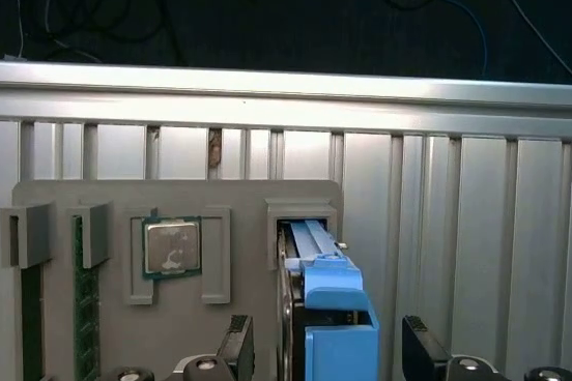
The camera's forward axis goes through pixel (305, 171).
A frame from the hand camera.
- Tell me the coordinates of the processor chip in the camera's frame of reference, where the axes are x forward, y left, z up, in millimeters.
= (249, 81, -42)
